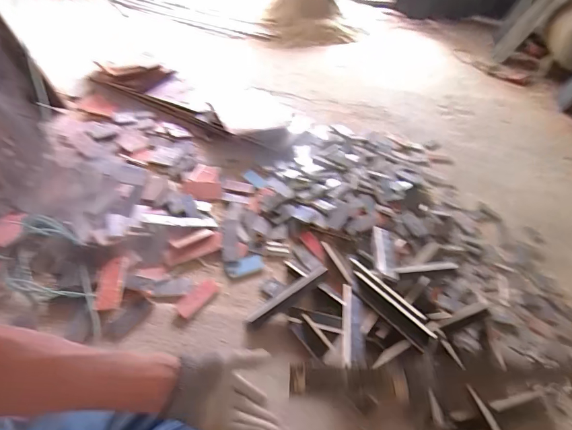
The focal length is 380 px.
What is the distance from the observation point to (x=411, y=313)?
1.441 meters

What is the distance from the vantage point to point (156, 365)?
0.445 meters

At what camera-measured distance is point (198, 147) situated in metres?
2.441

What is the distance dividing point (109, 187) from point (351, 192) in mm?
1323

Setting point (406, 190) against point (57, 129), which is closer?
point (406, 190)

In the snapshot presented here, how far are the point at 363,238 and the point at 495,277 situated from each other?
2.145 ft

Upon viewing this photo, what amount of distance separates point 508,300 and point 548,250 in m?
0.527

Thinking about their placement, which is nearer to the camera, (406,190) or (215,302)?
(215,302)

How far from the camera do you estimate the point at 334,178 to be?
2193mm

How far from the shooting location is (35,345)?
375 millimetres

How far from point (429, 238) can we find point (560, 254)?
737 millimetres

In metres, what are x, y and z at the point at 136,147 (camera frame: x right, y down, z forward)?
(-0.944, -0.424, 2.392)

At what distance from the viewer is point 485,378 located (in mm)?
1385

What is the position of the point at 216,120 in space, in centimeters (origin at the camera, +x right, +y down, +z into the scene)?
(-47.7, -64.7, 258.7)

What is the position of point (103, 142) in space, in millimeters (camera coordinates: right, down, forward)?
(-1164, -463, 2416)

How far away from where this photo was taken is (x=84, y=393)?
40.1 centimetres

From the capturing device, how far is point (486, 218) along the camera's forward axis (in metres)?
2.189

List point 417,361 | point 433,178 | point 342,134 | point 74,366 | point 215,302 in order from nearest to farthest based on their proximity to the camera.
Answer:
point 74,366, point 417,361, point 215,302, point 433,178, point 342,134

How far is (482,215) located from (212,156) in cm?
166.8

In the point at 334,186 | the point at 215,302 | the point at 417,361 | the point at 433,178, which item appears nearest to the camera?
the point at 417,361

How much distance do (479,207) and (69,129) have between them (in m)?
2.644

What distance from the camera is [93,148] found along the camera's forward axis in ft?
7.818
